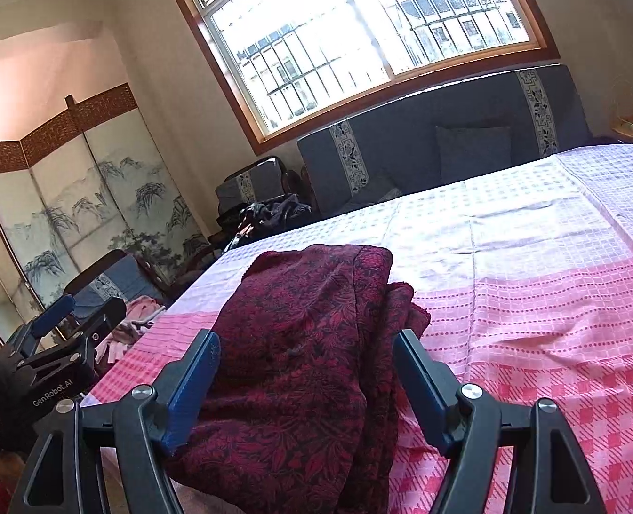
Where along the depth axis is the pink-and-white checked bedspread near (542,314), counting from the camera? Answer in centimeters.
22
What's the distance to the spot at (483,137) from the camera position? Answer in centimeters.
99
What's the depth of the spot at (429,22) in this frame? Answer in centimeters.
117
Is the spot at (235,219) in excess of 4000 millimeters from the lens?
No
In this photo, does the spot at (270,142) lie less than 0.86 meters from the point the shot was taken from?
No
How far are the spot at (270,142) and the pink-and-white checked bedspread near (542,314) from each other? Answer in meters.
1.77
